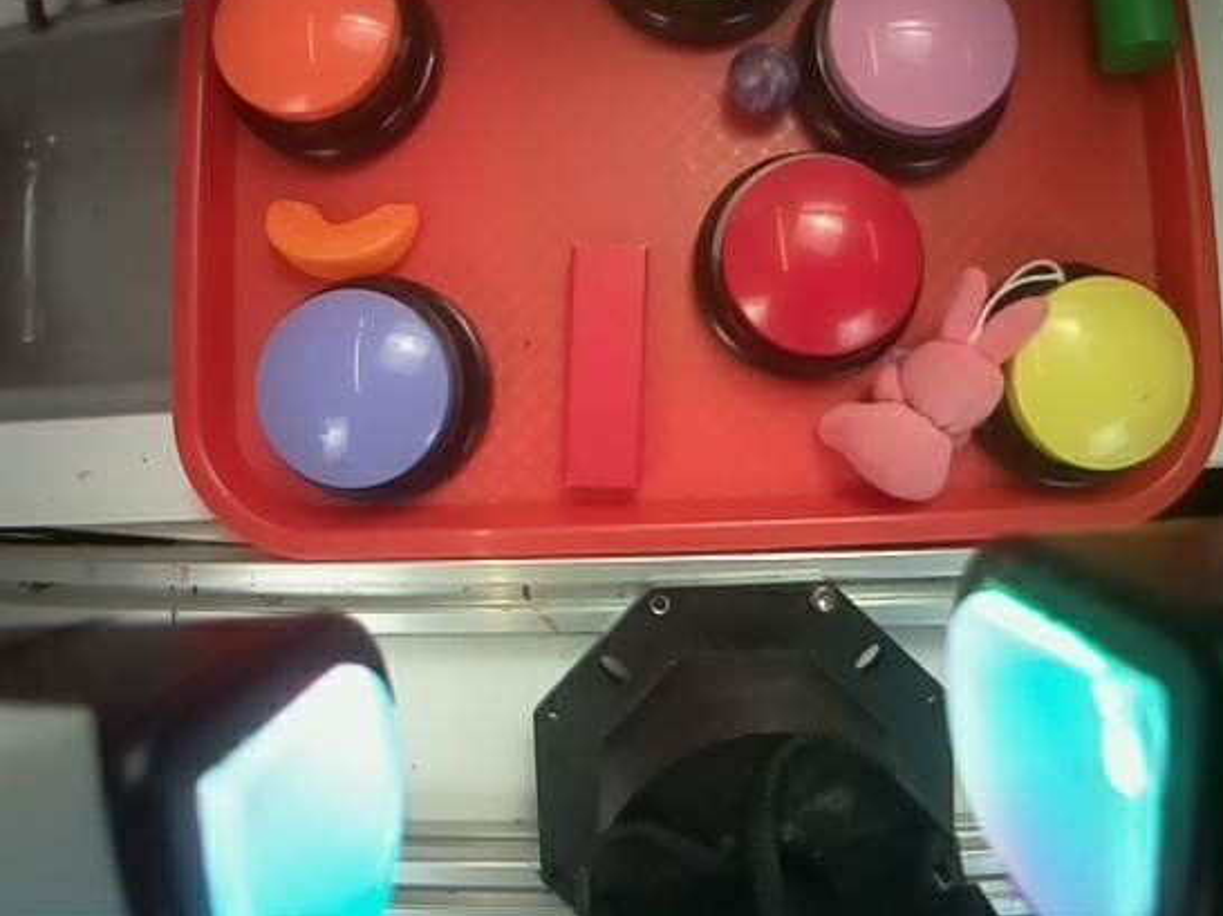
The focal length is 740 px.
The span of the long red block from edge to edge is 3 centimetres.
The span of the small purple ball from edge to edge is 3 centimetres.
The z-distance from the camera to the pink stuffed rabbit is 26 centimetres.
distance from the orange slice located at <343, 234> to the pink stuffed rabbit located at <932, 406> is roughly 23 centimetres
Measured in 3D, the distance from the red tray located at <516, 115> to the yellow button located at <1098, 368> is 24 centimetres.
